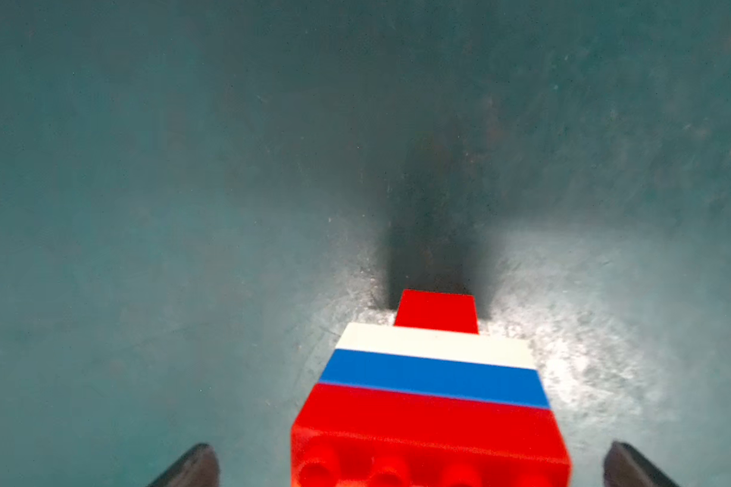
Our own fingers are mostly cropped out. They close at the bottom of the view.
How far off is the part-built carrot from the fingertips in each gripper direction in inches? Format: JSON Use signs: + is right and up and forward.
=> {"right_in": 0.2, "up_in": 0.5, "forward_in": 0.1}
